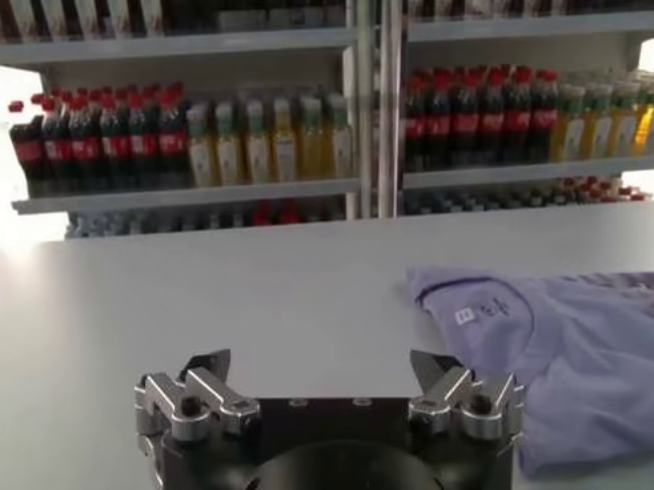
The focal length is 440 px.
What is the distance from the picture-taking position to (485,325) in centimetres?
33.8

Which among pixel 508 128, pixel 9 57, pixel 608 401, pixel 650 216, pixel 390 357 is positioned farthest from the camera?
pixel 508 128

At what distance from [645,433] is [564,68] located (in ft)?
5.11

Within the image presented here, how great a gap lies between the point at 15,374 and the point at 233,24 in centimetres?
93.8

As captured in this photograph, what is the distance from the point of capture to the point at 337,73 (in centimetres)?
141.1

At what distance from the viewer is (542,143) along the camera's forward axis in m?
1.22

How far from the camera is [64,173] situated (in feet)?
3.50

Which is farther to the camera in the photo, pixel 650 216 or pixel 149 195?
pixel 149 195

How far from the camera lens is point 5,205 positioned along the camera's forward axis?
63.99 inches

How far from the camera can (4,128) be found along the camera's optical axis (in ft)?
5.00

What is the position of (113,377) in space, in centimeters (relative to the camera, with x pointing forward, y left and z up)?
(32.9, 16.7, -10.4)

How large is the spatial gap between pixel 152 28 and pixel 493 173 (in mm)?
928

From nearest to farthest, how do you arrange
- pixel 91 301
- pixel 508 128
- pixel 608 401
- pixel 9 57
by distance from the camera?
pixel 608 401
pixel 91 301
pixel 9 57
pixel 508 128

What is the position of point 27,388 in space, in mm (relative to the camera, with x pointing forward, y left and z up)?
(316, 229, -109)

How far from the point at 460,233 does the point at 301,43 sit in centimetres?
67.6

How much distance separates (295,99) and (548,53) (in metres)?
0.91

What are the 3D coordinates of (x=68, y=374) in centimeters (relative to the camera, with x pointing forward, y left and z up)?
(33.1, 20.6, -10.3)

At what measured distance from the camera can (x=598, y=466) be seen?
262mm

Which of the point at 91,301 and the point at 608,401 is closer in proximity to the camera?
the point at 608,401

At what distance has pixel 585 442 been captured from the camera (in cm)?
26.2

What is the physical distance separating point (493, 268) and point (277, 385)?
29.2 cm

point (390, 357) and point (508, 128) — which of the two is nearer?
point (390, 357)

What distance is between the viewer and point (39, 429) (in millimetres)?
279
